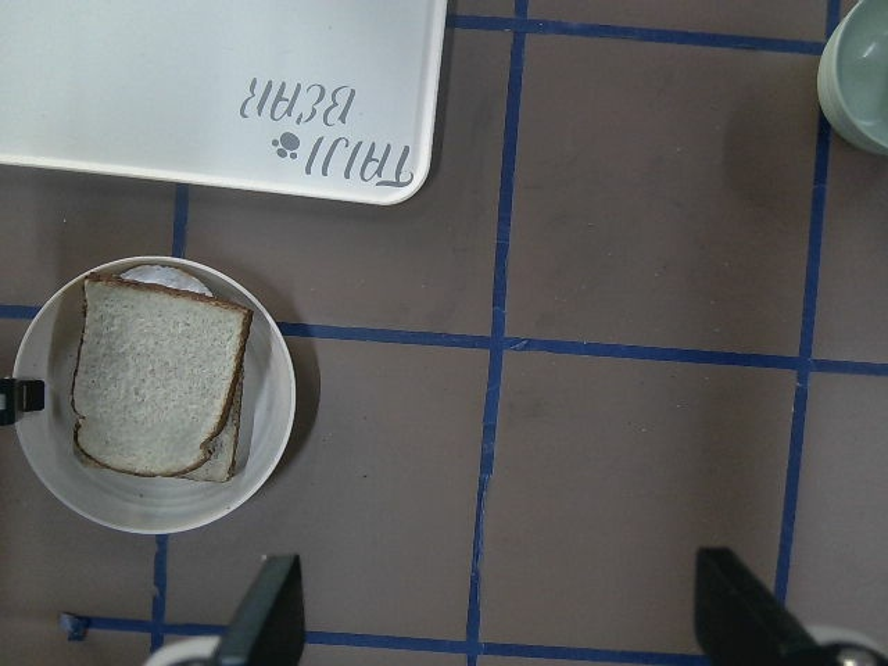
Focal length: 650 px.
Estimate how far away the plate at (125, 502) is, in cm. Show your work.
Real span ≈ 20.6 cm
Opposite edges: (154, 257), (154, 533)
Span in pixels = 533 − 257 = 276 px
Depth = focal length × real span ÷ span in pixels = 650 × 20.6 ÷ 276 = 48.5 cm
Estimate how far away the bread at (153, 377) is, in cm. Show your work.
Real span ≈ 13.6 cm
Opposite edges: (135, 473), (170, 289)
Span in pixels = √((170 − 135)² + (473 − 289)²) = 187 px
Depth = focal length × real span ÷ span in pixels = 650 × 13.6 ÷ 187 = 47.3 cm
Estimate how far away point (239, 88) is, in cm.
48.0
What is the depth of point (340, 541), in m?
0.499
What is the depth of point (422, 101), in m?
0.481
